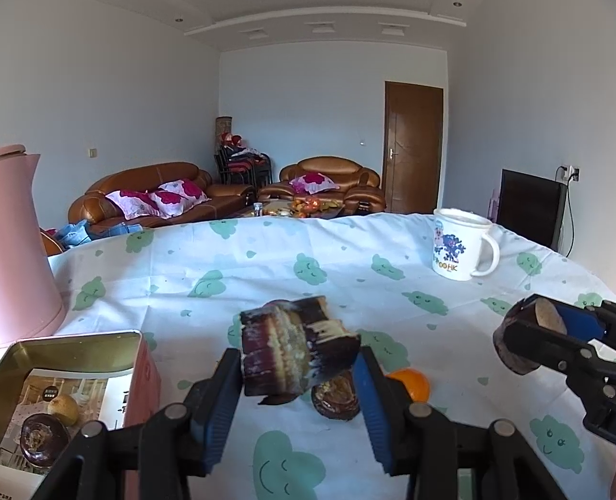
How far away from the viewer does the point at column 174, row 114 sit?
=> That's 323.6 centimeters.
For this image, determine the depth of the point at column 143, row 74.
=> About 255.9 centimeters from the camera.
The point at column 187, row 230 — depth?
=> 41.7 centimeters or so.
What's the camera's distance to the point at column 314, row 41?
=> About 369.4 centimeters from the camera.
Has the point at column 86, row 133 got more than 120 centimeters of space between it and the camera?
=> yes
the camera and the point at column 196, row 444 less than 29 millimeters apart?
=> no
